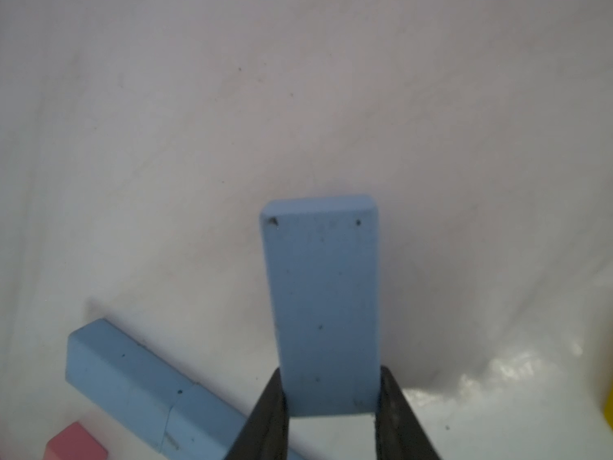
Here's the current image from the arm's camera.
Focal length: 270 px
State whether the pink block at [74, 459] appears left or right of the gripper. left
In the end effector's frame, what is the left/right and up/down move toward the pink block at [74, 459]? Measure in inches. left 5.5 in; down 3.3 in
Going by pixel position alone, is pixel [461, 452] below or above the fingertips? below
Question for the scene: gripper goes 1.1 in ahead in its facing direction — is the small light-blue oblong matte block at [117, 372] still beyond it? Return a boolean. false
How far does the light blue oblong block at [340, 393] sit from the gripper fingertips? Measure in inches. 0.7 in
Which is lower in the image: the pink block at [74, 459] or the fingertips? the pink block at [74, 459]
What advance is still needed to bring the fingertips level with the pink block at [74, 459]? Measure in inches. 0.7 in
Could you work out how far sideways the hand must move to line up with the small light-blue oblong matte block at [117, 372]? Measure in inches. left 3.6 in
